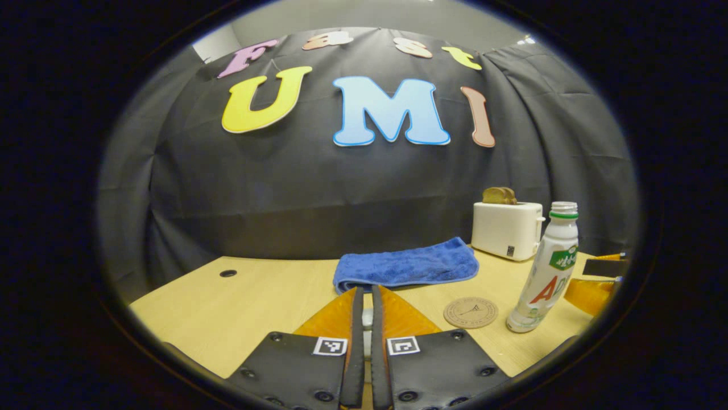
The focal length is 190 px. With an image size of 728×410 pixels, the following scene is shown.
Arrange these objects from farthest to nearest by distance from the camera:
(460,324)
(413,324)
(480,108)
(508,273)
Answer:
(480,108) > (508,273) > (460,324) > (413,324)

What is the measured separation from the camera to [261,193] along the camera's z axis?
523 mm

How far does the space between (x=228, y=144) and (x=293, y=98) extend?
0.972ft

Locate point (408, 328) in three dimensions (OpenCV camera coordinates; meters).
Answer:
(0.021, 0.071, 0.076)

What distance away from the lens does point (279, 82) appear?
0.48m

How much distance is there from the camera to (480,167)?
585mm

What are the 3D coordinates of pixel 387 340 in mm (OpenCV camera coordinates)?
(8, 68, 63)

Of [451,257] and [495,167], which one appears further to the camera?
[495,167]

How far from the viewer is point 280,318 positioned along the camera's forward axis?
0.798 feet

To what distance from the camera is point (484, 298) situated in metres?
0.26

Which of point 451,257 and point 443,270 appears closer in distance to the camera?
point 443,270

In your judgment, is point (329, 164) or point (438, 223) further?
point (438, 223)

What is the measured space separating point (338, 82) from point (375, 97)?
0.15 meters

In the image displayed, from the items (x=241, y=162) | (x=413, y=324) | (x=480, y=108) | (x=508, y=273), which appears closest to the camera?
(x=413, y=324)

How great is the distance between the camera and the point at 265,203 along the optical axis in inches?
20.80

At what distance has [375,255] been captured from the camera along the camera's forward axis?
51.6 centimetres

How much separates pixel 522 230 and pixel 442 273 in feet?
0.85

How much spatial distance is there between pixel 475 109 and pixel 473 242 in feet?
1.99

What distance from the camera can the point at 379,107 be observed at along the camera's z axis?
527 millimetres

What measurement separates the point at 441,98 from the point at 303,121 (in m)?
0.51

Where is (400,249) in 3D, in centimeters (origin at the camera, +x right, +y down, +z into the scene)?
(10.6, 14.9, 59.1)

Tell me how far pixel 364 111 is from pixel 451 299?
0.64m

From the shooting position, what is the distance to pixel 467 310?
0.23 meters
